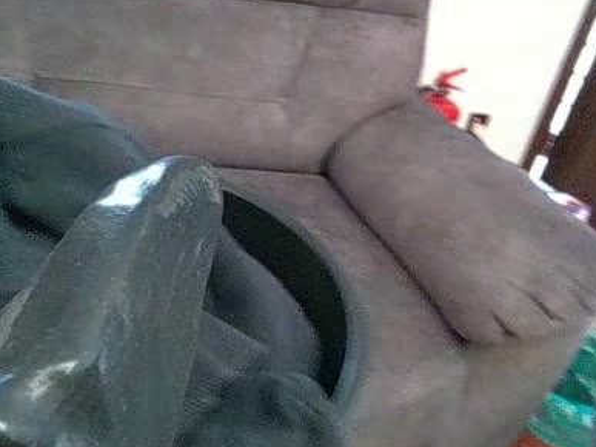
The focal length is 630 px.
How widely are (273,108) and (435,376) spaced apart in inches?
20.91

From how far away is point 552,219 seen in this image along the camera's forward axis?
3.066 feet

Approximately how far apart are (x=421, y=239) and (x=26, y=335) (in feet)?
2.988

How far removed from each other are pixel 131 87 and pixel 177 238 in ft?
3.178

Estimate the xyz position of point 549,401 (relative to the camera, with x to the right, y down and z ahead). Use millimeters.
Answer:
(416, 294, 1032)

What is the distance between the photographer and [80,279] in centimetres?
6.4

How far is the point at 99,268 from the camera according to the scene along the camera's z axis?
0.214 feet

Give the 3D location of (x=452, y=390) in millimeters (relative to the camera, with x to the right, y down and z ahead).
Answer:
(219, 236, 889)

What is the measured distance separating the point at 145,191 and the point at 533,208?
949mm

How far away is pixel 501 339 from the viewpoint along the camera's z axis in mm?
868

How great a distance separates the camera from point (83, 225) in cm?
7.3

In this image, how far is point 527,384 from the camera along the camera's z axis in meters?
0.962

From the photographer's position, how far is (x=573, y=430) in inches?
39.60

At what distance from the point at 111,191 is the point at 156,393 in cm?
2.6

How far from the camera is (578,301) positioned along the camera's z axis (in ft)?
2.854

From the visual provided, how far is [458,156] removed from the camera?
1.055 meters

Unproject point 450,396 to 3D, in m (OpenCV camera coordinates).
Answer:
(0.217, 0.245, 0.892)
